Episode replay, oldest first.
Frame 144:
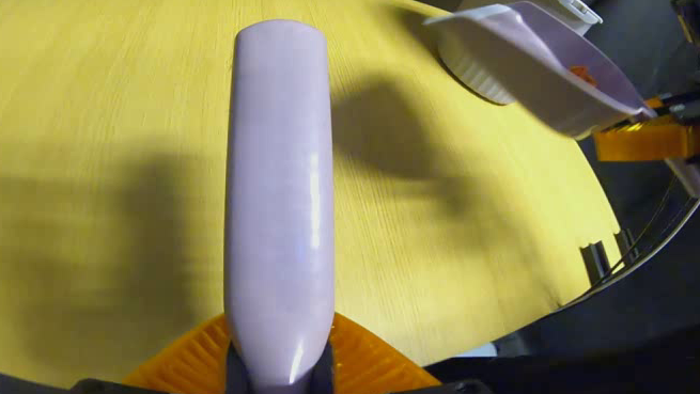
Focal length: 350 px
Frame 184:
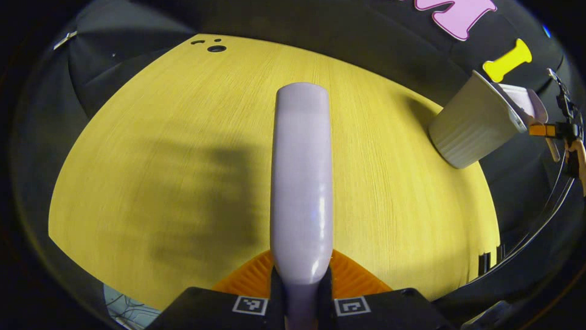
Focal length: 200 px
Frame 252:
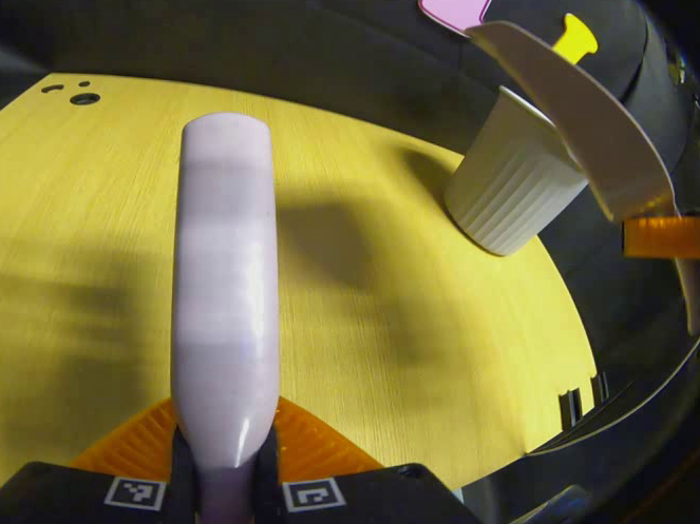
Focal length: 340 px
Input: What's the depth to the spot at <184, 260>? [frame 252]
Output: 0.105 metres
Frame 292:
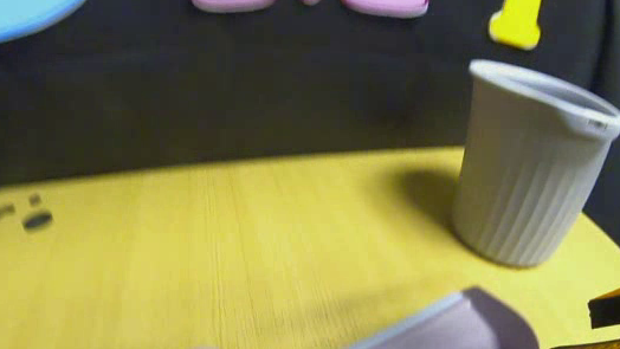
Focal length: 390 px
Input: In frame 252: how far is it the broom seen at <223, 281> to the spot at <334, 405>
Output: 0.213 metres
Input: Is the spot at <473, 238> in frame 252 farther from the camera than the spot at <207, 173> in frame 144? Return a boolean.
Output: True
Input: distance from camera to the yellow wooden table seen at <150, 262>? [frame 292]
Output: 0.448 metres
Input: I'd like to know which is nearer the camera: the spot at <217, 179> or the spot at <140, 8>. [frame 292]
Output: The spot at <140, 8>
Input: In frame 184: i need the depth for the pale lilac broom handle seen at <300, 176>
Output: 0.114 metres
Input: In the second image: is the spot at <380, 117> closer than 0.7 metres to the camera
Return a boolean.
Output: True
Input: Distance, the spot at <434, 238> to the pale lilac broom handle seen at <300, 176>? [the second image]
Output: 0.345 metres
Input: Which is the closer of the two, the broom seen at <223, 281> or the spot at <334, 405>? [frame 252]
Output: The broom seen at <223, 281>
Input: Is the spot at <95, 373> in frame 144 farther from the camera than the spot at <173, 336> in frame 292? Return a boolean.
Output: False
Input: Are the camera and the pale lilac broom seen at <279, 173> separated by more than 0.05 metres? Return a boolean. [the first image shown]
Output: True
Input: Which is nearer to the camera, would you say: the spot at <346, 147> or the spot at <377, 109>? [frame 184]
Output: The spot at <346, 147>
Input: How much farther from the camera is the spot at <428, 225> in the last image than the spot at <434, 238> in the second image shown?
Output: 0.303 metres
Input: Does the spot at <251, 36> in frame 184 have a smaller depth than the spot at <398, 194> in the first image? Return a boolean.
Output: False
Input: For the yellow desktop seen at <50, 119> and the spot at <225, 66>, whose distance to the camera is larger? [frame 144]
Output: The spot at <225, 66>
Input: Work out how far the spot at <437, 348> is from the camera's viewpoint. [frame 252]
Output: 0.369 metres
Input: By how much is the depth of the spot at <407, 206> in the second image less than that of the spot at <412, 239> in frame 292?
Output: 0.240 metres
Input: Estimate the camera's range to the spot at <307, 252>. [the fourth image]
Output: 0.495 metres
